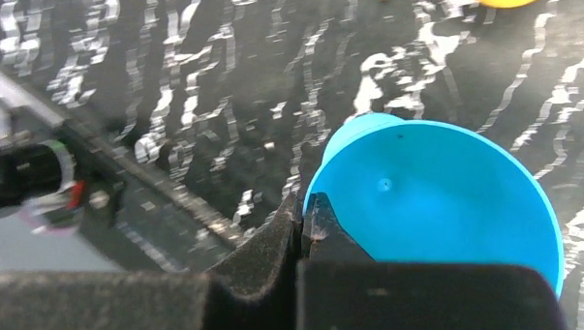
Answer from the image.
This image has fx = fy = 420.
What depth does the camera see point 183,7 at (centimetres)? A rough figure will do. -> Point 183,7 sits about 41 cm away.
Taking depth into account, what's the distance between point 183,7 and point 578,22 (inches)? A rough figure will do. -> Approximately 13 in.
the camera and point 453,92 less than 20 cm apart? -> no
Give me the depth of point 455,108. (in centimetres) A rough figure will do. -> Estimated at 31 cm.
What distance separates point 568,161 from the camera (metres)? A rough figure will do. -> I'd say 0.28 m.
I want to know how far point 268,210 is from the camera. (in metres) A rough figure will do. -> Roughly 0.41 m.
